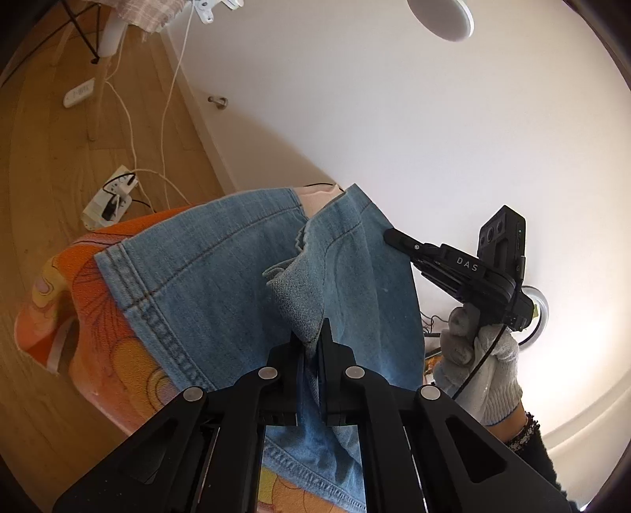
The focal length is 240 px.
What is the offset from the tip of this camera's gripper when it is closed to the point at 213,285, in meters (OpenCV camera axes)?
(-0.056, -0.022, 0.000)

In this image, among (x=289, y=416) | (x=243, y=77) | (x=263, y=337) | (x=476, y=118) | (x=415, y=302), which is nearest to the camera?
(x=289, y=416)

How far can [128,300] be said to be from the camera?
84mm

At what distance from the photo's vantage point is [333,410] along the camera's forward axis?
65 millimetres

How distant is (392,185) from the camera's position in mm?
591

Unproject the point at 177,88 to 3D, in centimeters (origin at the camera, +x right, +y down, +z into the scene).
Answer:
(-51.4, -67.2, 64.5)

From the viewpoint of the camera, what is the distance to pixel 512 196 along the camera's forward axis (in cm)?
48.0

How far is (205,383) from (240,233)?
0.104 meters

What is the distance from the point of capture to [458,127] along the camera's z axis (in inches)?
19.00

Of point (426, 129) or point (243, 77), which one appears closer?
point (426, 129)

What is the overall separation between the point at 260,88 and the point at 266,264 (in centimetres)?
71.8

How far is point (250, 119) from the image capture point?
0.653 meters

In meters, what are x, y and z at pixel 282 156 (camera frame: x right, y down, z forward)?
(-0.085, -0.310, 0.655)

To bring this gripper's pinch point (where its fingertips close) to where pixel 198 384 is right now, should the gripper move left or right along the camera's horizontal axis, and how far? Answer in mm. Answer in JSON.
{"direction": "left", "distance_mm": 54}

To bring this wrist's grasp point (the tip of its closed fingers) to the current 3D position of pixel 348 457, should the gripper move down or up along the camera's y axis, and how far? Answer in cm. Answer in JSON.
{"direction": "down", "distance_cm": 12.2}

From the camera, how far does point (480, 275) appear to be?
16.7 centimetres

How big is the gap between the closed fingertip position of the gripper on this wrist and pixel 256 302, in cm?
4.4

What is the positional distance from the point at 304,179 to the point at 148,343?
63.1 cm

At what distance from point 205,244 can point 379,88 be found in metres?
0.651

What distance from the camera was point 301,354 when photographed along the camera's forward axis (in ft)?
0.318

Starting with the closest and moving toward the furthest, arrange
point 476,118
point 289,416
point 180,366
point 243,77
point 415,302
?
point 289,416 → point 180,366 → point 415,302 → point 476,118 → point 243,77

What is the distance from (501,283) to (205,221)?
0.224 metres

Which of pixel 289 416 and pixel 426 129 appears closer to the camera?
pixel 289 416

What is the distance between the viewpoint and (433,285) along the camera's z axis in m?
0.622

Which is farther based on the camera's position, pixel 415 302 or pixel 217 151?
pixel 217 151

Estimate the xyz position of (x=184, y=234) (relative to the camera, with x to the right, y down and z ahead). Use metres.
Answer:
(-0.072, -0.016, 0.123)

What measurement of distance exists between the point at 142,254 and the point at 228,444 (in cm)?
9.3
